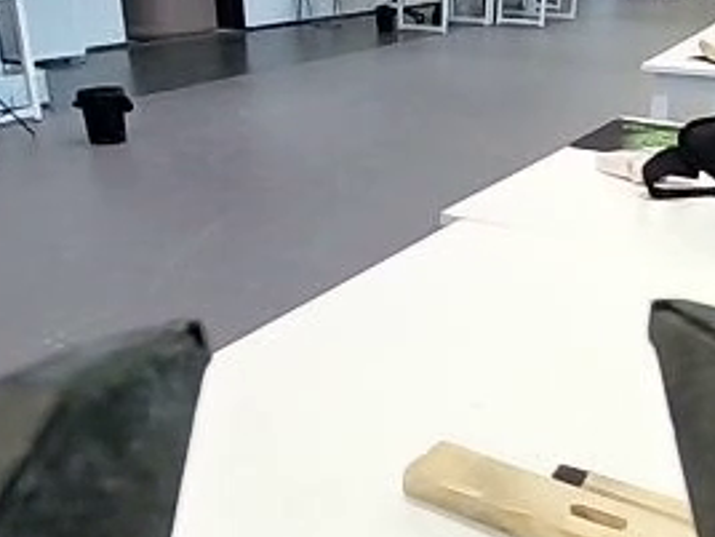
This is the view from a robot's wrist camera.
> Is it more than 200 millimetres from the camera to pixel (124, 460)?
No
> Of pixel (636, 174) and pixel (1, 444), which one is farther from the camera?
Pixel (636, 174)
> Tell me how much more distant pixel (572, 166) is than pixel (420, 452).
About 551 millimetres
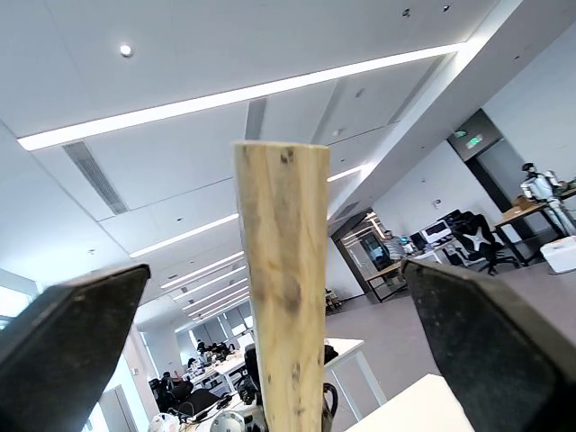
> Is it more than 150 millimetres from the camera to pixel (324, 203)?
No
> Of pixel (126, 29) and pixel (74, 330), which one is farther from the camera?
Pixel (126, 29)
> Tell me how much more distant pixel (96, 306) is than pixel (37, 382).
About 23 millimetres
